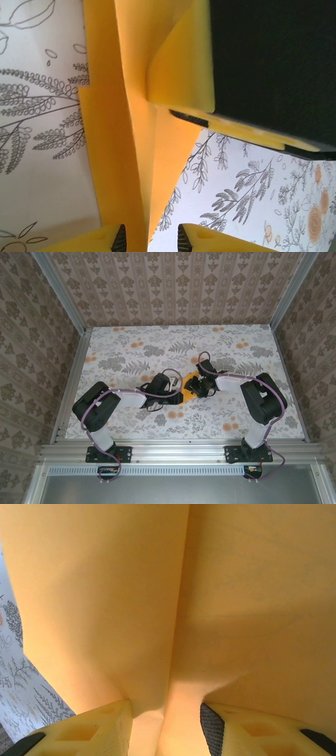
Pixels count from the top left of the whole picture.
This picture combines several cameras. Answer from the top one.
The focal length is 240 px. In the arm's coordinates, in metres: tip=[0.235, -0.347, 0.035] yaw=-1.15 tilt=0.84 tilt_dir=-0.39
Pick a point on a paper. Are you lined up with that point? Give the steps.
Paper: at (127, 121)
Spot straight below the gripper: (137, 229)
Gap right in the image ≈ -0.007 m
Gap up in the image ≈ 0.046 m
Image right, in the arm's axes = (cos(yaw), sin(yaw)) = (cos(-1.15), sin(-1.15)) = (0.408, -0.913)
Image up, in the arm's axes = (-sin(yaw), cos(yaw)) = (0.913, 0.408)
Move = gap right × image right + gap up × image up = -0.007 × (0.408, -0.913) + 0.046 × (0.913, 0.408) = (0.039, 0.025) m
New position = tip + move = (0.235, -0.347) + (0.039, 0.025) = (0.274, -0.322) m
Distance to move = √(0.039² + 0.025²) = 0.046 m
Lined up (within 0.02 m)? 0.046 ≥ 0.02, so no
